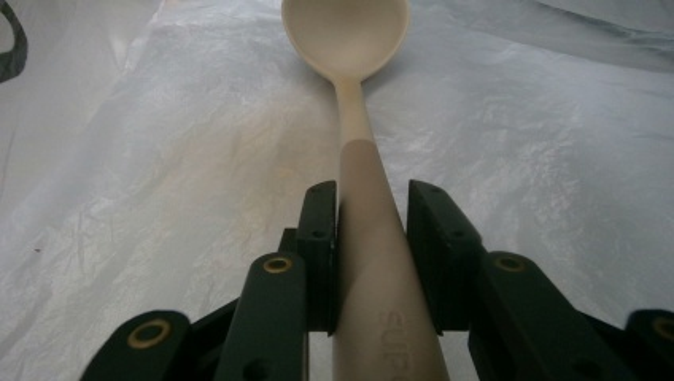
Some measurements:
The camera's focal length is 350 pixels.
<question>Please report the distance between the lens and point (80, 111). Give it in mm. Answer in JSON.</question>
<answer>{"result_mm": 234}</answer>
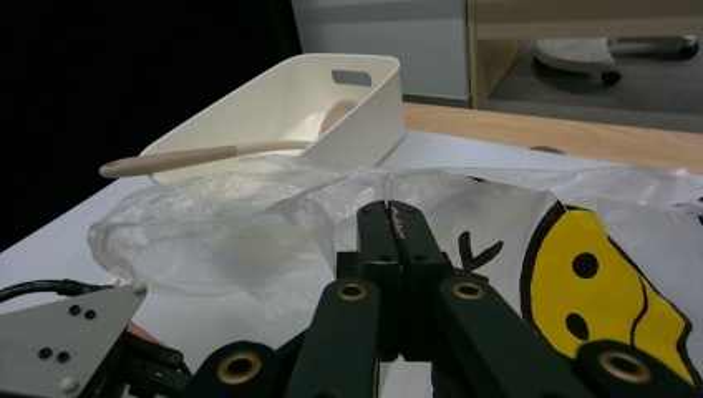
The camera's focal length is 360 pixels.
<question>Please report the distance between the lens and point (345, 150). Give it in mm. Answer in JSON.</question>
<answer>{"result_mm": 359}</answer>
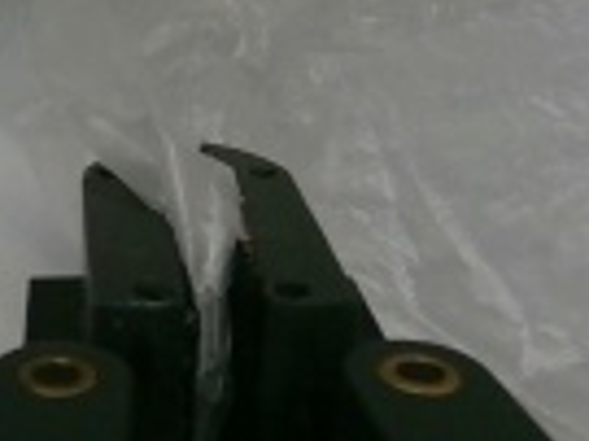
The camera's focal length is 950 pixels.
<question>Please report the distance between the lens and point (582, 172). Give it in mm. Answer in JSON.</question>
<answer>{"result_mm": 180}</answer>
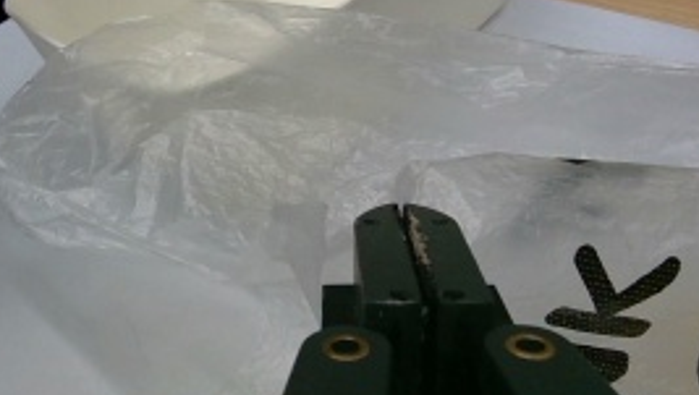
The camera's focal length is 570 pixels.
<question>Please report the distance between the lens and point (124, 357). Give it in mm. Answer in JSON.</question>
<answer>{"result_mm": 258}</answer>
